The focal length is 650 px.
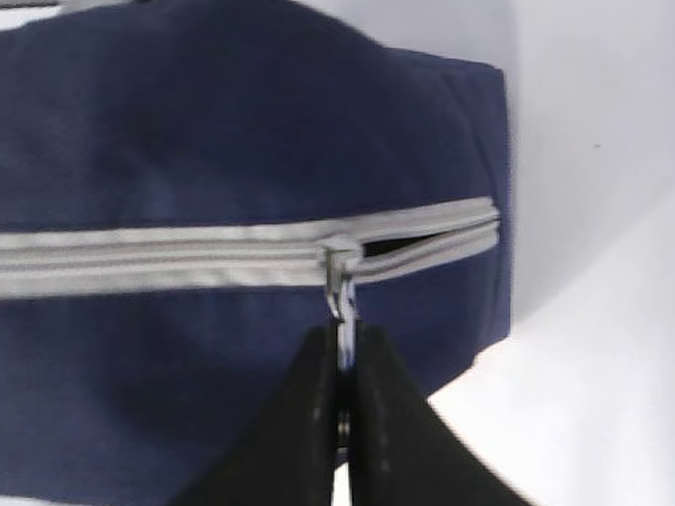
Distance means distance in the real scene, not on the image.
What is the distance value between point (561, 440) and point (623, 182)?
12.7cm

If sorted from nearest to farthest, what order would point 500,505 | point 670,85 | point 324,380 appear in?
point 500,505
point 324,380
point 670,85

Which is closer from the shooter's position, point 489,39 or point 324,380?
point 324,380

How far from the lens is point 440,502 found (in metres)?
0.068

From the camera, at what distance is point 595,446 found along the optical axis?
0.311m

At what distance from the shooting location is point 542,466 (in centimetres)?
32.1

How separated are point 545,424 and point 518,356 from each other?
3.4 centimetres

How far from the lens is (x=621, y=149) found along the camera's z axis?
300 mm

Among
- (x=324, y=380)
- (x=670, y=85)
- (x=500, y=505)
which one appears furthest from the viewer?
(x=670, y=85)

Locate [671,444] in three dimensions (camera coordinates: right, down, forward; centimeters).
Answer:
(15.2, 8.7, 29.9)

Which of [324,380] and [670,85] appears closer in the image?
[324,380]

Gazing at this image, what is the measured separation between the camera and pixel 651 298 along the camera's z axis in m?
0.299

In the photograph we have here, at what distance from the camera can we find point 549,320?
0.317 metres

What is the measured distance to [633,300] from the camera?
0.302 metres

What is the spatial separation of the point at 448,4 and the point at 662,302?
178 millimetres

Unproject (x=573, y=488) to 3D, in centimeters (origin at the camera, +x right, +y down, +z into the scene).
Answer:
(11.3, 11.3, 31.7)

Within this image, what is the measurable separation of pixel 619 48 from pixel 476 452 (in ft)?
0.681

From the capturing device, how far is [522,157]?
0.318m

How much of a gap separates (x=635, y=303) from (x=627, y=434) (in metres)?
0.062

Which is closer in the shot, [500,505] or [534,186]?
[500,505]

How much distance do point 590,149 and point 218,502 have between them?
0.281m

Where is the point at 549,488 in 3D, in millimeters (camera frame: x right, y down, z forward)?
(103, 114, 321)

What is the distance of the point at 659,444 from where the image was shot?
0.301 metres
